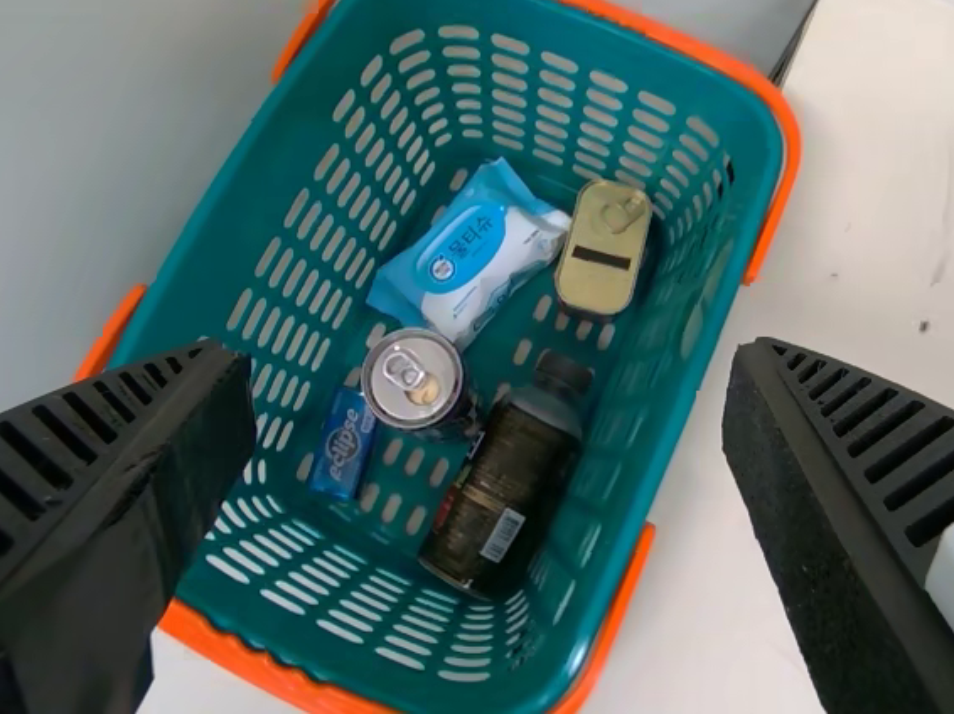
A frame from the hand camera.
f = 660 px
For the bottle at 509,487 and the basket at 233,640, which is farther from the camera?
The bottle is deeper.

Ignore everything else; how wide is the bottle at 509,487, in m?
Probably around 0.063m.

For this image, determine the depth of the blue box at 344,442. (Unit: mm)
465mm.

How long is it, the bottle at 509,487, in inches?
6.4in, roughly.

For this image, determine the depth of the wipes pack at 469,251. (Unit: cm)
About 47.2cm.

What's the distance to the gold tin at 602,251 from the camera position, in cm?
Approximately 47.9cm.

